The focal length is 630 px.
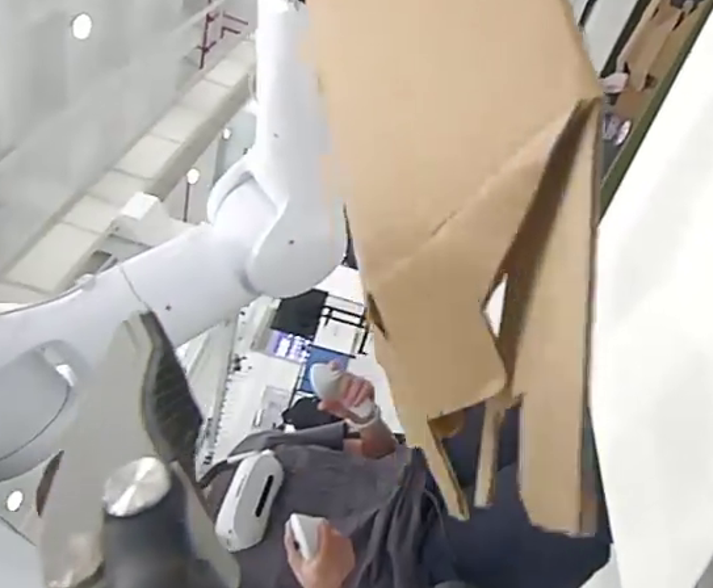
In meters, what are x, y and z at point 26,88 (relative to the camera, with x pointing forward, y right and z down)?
(5.776, -2.766, -1.757)

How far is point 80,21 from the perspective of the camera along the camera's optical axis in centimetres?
601.3

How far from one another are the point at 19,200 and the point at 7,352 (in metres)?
6.15

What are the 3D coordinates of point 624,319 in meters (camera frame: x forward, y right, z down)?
(0.540, 0.239, 0.021)

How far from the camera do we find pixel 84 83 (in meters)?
6.39

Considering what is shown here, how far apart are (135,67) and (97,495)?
7450 millimetres

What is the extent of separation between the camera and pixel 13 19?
5.36 metres

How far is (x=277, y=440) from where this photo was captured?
116.0 centimetres

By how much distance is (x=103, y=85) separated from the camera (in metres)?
6.58

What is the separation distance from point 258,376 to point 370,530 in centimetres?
479.8

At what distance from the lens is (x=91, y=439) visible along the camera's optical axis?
10.1cm

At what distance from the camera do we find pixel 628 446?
484mm

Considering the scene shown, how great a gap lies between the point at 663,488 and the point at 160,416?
0.42 metres

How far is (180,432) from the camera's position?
10.7 centimetres

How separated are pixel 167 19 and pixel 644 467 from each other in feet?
24.93

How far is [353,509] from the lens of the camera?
1.07m

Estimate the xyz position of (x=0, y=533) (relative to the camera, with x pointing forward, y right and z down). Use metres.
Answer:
(0.461, -0.232, 0.156)
